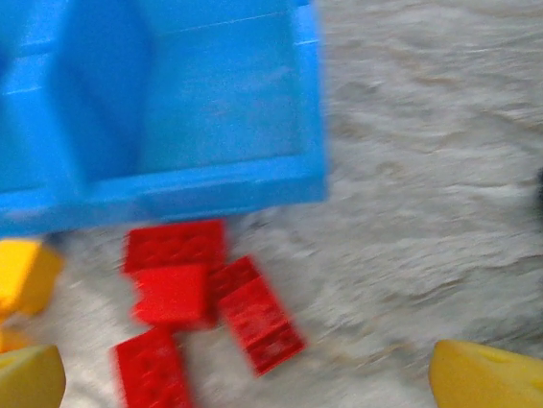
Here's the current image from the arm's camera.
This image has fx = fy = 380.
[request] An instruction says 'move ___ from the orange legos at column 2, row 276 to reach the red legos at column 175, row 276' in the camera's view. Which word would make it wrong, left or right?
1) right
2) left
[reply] 2
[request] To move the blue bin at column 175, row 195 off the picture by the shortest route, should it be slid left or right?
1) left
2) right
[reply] 1
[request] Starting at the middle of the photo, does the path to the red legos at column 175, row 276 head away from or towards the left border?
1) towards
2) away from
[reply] 1
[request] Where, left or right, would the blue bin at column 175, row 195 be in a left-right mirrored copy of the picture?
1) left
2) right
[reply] 2
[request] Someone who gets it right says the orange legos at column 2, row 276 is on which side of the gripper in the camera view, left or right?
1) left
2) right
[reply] 1
